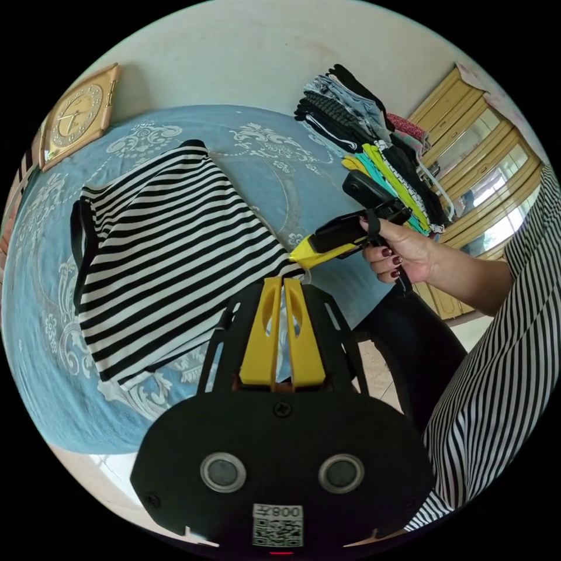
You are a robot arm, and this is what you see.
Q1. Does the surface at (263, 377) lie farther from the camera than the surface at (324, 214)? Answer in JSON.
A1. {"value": false}

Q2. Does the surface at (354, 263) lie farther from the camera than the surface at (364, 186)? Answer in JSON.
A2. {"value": true}

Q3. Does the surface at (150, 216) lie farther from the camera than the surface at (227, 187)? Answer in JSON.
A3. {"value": false}

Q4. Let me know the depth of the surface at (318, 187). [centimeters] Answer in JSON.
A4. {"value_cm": 38.8}

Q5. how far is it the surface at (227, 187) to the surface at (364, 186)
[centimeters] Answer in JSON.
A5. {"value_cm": 22.6}

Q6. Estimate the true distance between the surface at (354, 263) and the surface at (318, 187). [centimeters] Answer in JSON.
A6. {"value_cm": 23.5}

